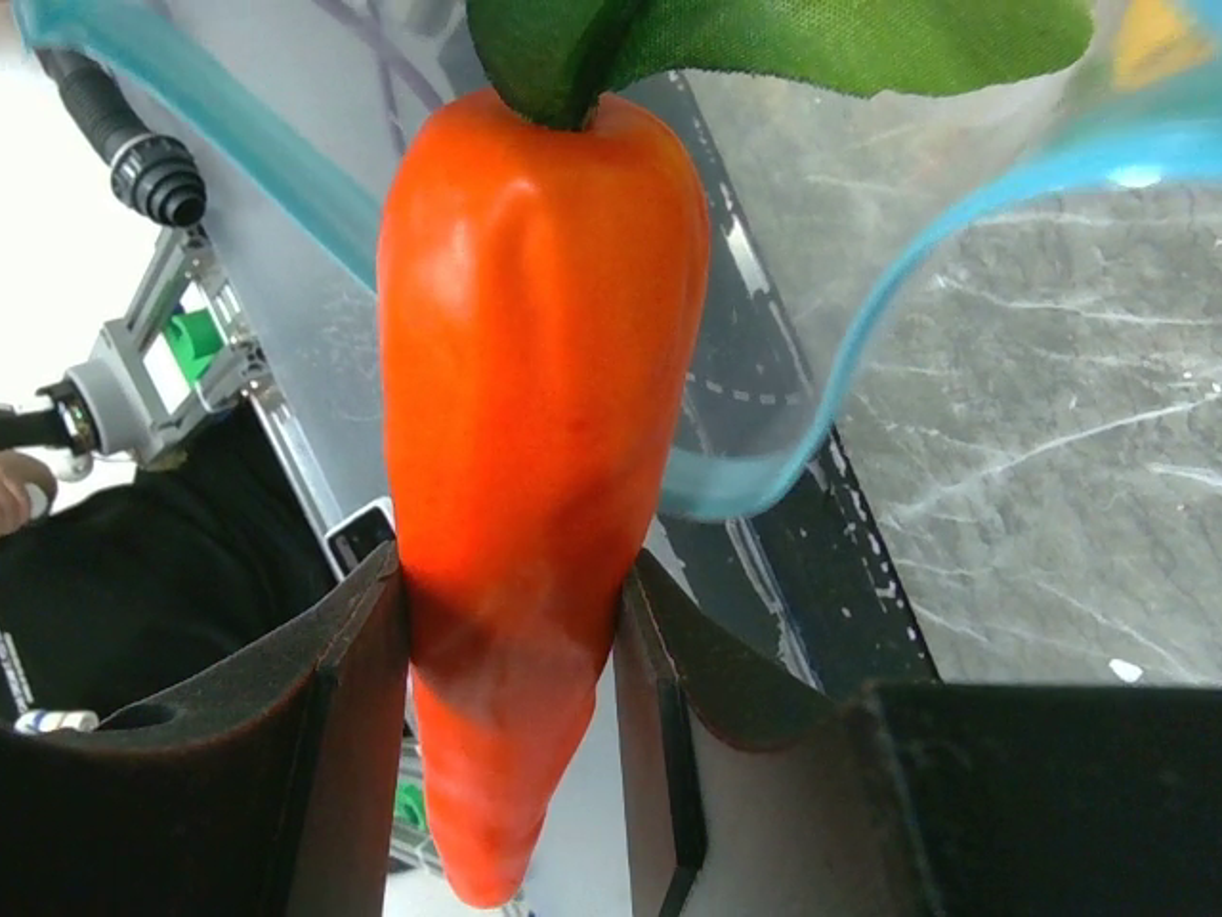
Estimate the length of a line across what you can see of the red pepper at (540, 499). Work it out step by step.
Physical span ≈ 3.7 cm
Edges: (392, 493), (655, 505)
Apparent span = √((655 - 392)² + (505 - 493)²) = 263 px
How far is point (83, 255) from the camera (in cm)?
232.1
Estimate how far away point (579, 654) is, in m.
0.130
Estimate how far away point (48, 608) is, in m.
0.946
